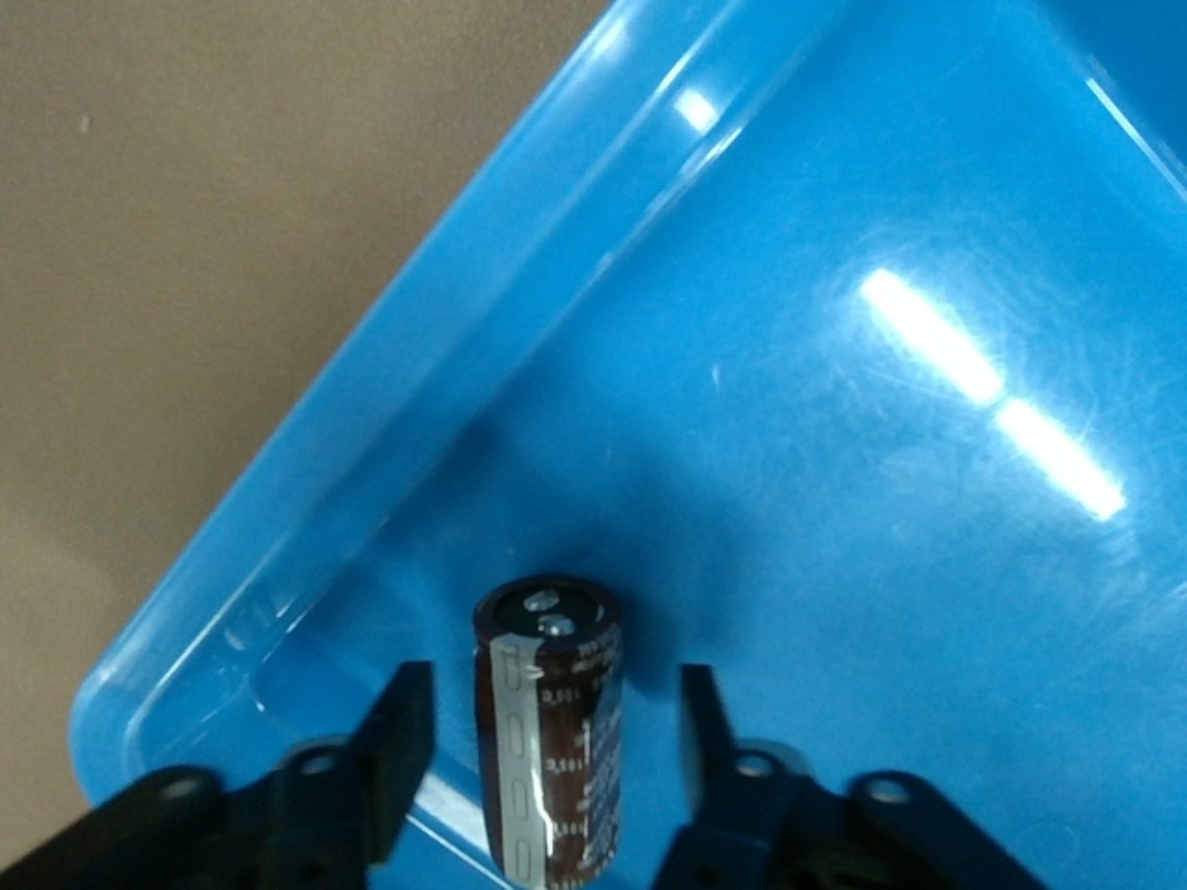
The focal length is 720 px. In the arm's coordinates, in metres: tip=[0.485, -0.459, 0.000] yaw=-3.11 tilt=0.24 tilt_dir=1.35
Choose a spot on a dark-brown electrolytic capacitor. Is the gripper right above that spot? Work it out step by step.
Dark-brown electrolytic capacitor: at (549, 742)
Going straight down, the gripper lands at: (554, 724)
Gap right in the picture ~ 0.003 m
Gap up in the picture ~ 0.017 m (measured parallel to the ground, though from here the point appears below the landing spot)
Picture right, in the arm's axes = (cos(yaw), sin(yaw)) = (cos(-3.11), sin(-3.11)) = (-1.000, -0.032)
Picture up, in the arm's axes = (-sin(yaw), cos(yaw)) = (0.032, -1.000)
Move = gap right * picture right + gap up * picture up = 0.003 * (-1.000, -0.032) + 0.017 * (0.032, -1.000) = (-0.002, -0.017) m
Goal = tip + move = (0.485, -0.459) + (-0.002, -0.017) = (0.483, -0.476) m
Length of the move = sqrt((-0.002)**2 + (-0.017)**2) = 0.017 m
Lined up (within 0.02 m)? 0.017 < 0.02, so yes
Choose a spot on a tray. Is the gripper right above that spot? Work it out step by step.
Tray: at (891, 371)
Going straight down, the gripper lands at: (554, 724)
Gap right in the picture ~ 0.068 m
Gap up in the picture ~ 0.081 m
Picture right, in the arm's axes = (cos(yaw), sin(yaw)) = (cos(-3.11), sin(-3.11)) = (-1.000, -0.032)
Picture up, in the arm's axes = (-sin(yaw), cos(yaw)) = (0.032, -1.000)
Move = gap right * picture right + gap up * picture up = 0.068 * (-1.000, -0.032) + 0.081 * (0.032, -1.000) = (-0.065, -0.083) m
Goal = tip + move = (0.485, -0.459) + (-0.065, -0.083) = (0.420, -0.542) m
Length of the move = sqrt((-0.065)**2 + (-0.083)**2) = 0.105 m
Lined up (within 0.02 m)? 0.105 >= 0.02, so no
